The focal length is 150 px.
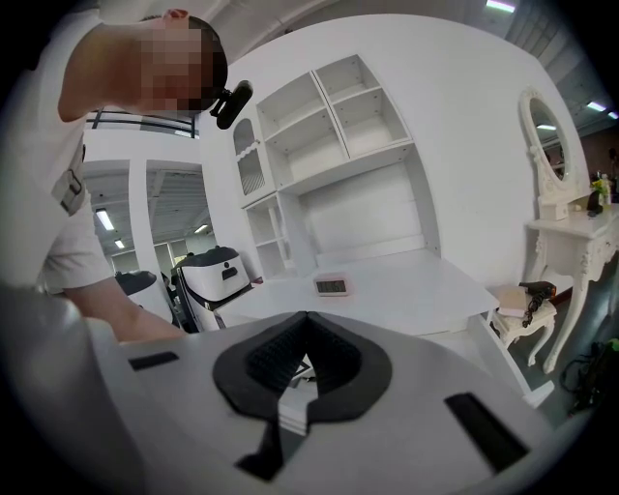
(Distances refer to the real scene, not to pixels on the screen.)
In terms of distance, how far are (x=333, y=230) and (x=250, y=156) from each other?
0.713 m

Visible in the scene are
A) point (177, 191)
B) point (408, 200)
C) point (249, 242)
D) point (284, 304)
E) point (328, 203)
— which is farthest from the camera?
point (177, 191)

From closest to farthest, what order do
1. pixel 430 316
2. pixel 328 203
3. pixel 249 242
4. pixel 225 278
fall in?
pixel 430 316 < pixel 328 203 < pixel 225 278 < pixel 249 242

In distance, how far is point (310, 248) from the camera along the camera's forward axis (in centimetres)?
97.3

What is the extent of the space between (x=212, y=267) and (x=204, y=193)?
2.816 metres

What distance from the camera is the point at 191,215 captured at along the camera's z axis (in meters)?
3.854

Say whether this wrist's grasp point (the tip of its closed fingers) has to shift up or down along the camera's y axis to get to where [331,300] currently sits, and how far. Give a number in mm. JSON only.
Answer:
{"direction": "down", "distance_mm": 146}

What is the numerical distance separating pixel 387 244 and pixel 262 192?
777 mm

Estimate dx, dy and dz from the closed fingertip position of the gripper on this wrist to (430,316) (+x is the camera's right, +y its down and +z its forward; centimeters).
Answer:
(28.5, 11.3, 14.8)

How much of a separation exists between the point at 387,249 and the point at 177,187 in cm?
341.2

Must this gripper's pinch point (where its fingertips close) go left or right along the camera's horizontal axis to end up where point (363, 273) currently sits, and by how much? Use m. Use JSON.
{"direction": "right", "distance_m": 0.262}

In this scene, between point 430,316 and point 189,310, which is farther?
point 189,310

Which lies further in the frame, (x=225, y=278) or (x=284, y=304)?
(x=225, y=278)

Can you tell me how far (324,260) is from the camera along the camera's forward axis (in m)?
0.976

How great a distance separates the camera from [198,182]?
229.5cm

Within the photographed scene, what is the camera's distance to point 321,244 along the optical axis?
102.6 centimetres

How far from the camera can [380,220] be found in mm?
819

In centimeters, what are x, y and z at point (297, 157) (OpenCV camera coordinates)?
(-7.9, -60.1, 91.8)

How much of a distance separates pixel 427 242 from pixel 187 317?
1959 mm

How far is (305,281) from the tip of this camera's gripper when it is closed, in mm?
668

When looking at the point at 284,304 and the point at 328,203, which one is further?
the point at 328,203

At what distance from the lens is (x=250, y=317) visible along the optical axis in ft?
1.658

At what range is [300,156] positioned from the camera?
2.980ft

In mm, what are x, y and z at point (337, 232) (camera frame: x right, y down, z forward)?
(188, -77, 957)

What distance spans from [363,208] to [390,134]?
47.3 centimetres

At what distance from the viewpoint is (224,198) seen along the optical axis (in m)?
1.453

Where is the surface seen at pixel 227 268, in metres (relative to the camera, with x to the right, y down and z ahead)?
(-0.695, 0.209, 1.148)
